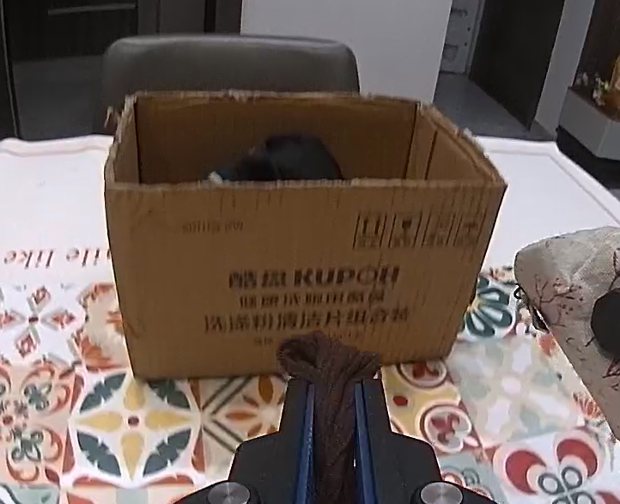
1. Seen from the camera, which is farther off, the spot at <366, 45> or the spot at <73, 118>?
Looks like the spot at <73, 118>.
2. Is the camera more than 10 feet away from the spot at <367, 86>? (yes/no)
no
3. Who is nearer to the camera, the spot at <130, 452> or the spot at <400, 2>?
The spot at <130, 452> is nearer.
4. I'd like the distance from the camera to the spot at <197, 63>.
About 2.3 feet.
5. From the camera, how far is the spot at <88, 172>?
1.9 feet or so.
